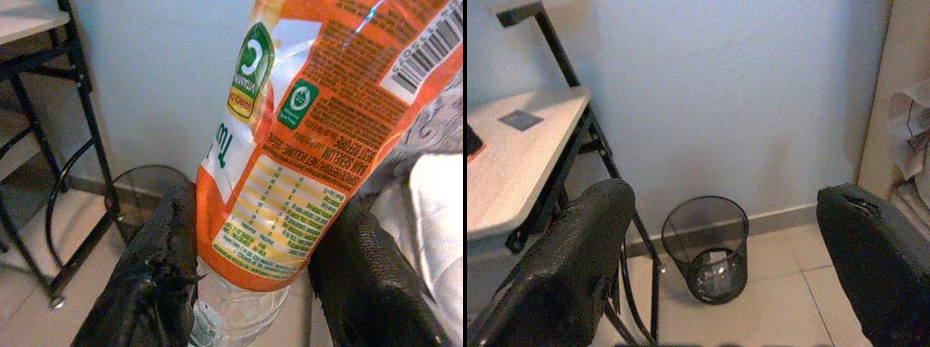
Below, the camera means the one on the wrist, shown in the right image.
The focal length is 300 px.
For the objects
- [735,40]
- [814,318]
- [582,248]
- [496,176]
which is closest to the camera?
[582,248]

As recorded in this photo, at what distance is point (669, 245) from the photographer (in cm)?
101.7

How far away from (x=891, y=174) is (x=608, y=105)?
0.761 metres

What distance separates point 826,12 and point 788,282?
2.487 feet

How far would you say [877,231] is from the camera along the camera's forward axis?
70mm

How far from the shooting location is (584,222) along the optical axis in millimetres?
70

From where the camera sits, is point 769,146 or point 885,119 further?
point 769,146

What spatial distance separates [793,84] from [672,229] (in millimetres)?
595

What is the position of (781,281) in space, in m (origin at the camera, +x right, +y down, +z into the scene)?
(0.258, 0.336, 0.935)

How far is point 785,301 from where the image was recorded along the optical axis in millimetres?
890

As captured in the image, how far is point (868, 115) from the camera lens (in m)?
0.845

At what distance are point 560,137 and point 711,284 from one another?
0.663 metres

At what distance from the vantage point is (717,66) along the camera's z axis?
72.9 centimetres

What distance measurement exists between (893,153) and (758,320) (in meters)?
0.590

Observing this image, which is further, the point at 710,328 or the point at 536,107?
the point at 710,328

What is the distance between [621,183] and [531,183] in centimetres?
35.7

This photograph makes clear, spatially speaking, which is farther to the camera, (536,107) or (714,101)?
(714,101)

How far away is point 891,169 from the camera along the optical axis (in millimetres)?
771

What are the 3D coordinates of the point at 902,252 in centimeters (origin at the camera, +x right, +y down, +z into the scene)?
(4.3, 1.6, 6.3)

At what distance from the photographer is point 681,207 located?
0.975 meters

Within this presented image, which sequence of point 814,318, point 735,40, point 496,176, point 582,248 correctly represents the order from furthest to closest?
point 814,318 > point 735,40 > point 496,176 > point 582,248

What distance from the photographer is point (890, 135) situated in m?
0.700

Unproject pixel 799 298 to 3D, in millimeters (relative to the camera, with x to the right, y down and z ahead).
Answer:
(300, 370, 890)
